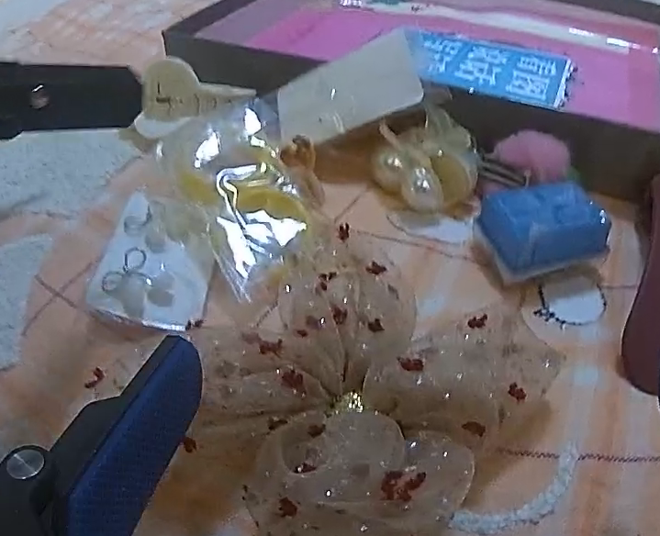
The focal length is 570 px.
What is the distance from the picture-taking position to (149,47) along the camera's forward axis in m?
0.37

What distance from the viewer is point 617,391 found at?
0.499 ft

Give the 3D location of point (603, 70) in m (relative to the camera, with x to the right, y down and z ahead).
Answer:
(0.181, -0.131, 0.329)

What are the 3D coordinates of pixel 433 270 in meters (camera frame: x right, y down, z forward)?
(0.037, 0.001, 0.202)

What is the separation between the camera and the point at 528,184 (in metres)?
0.21

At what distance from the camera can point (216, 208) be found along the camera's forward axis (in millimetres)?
209

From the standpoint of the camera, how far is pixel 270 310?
0.19 metres

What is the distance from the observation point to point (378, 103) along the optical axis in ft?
0.76

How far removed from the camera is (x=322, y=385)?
144mm

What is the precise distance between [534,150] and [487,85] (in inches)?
4.46

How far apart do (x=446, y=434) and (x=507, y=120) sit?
156 mm

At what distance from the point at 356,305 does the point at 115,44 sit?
32.8 cm

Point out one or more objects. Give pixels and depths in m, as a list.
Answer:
- sheer spotted bow [362, 411]: 0.131 m
- pink pompom [527, 150]: 0.215 m
- blue block [541, 223]: 0.185 m

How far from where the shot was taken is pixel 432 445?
0.395ft

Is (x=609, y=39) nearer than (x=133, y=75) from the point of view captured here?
No

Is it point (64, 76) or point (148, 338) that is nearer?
point (64, 76)

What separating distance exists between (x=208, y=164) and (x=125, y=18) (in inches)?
11.43
